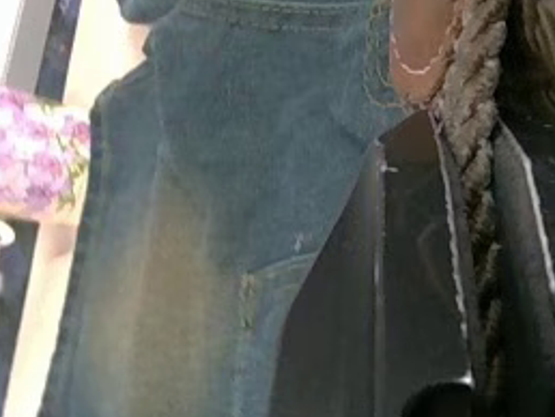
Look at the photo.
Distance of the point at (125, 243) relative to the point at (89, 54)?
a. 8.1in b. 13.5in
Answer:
a.
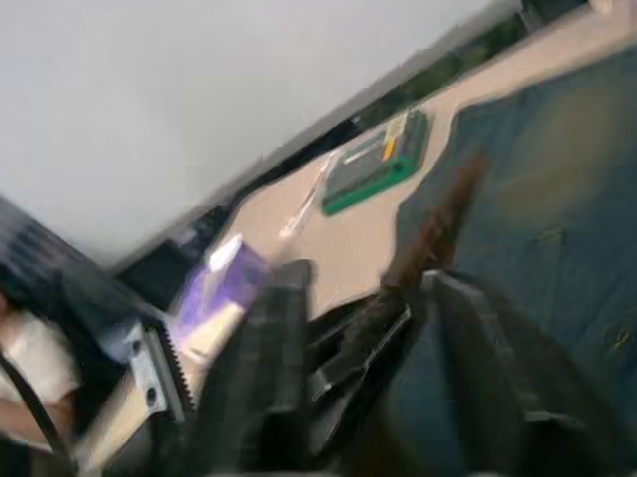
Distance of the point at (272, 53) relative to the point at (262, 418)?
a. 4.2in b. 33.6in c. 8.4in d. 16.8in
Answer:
b.
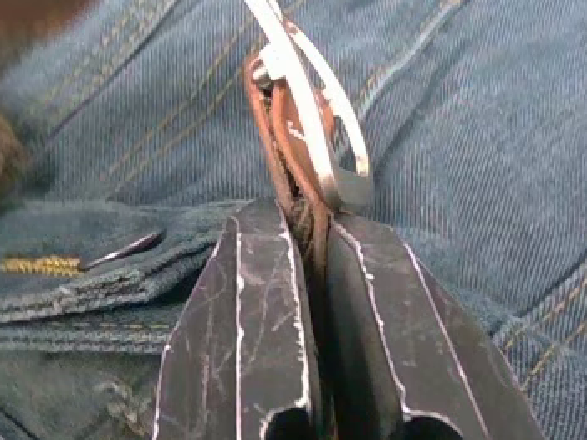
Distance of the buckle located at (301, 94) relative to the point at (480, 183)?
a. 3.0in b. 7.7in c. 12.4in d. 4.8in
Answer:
a.
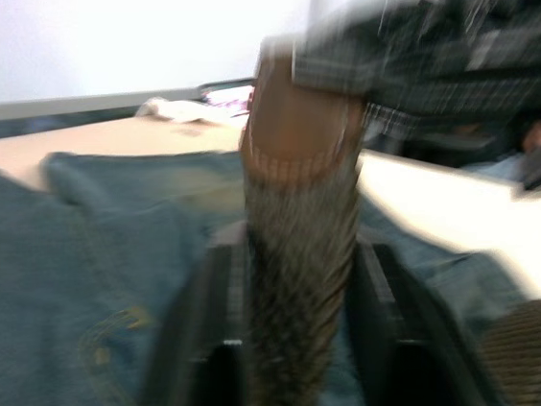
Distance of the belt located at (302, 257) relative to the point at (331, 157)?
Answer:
0.8in
